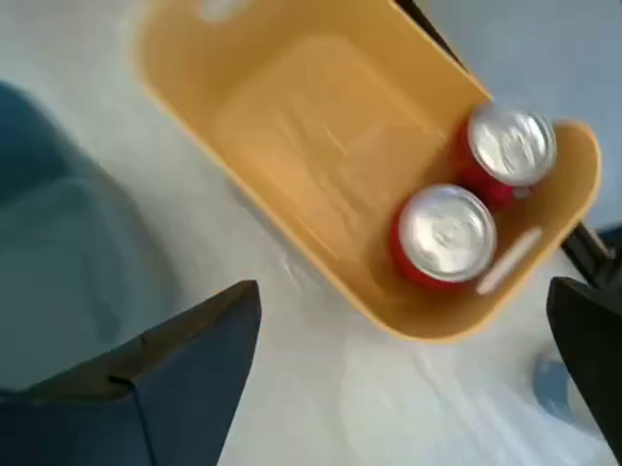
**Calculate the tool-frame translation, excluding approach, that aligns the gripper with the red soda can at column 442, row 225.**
3.2 centimetres to the right, 2.5 centimetres down.

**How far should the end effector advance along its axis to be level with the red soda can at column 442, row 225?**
13.2 centimetres.

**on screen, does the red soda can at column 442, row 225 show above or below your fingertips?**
Above.

